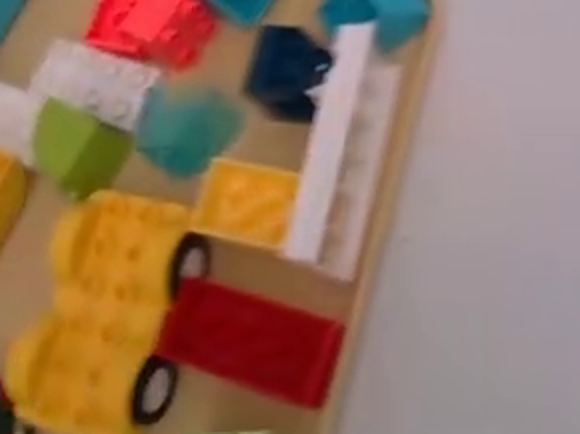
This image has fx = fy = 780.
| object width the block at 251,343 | 0.032 m. |
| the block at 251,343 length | 0.068 m. |
